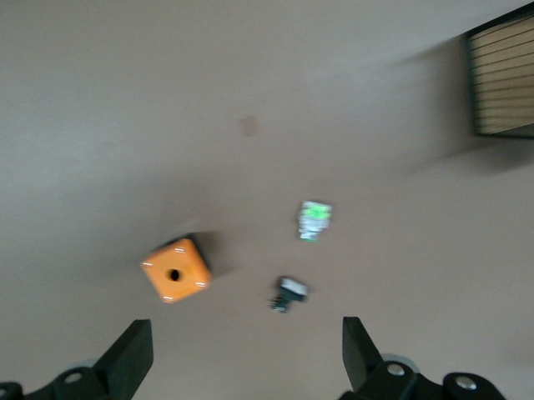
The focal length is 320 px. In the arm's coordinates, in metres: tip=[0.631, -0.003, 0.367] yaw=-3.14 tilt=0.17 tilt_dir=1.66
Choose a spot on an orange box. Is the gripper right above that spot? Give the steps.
Orange box: at (175, 272)
Going straight down, the gripper lands at: (259, 182)
Offset right in the picture ≈ -0.135 m
Offset up in the picture ≈ -0.131 m
Picture right, in the arm's axes = (cos(yaw), sin(yaw)) = (cos(-3.14), sin(-3.14)) = (-1.000, -0.002)
Picture up, in the arm's axes = (-sin(yaw), cos(yaw)) = (0.002, -1.000)
Move = offset right × picture right + offset up × picture up = -0.135 × (-1.000, -0.002) + (-0.131) × (0.002, -1.000) = (0.135, 0.131) m
New position = tip + move = (0.631, -0.003) + (0.135, 0.131) = (0.766, 0.128) m
Distance to move = √(0.135² + 0.131²) = 0.188 m
Lined up (within 0.02 m)? 0.188 ≥ 0.02, so no
